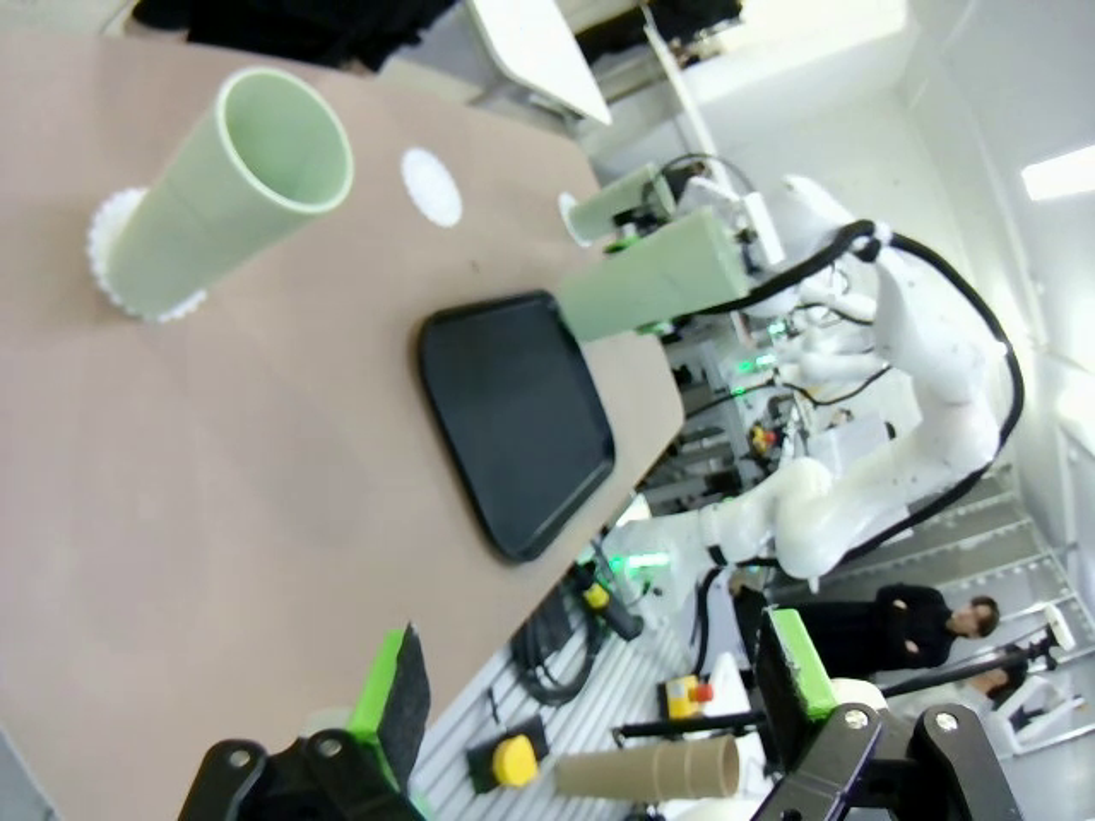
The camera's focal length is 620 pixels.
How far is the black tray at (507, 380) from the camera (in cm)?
68.6
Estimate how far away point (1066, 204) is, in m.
2.37
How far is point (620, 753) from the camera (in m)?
0.76
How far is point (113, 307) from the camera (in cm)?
31.6
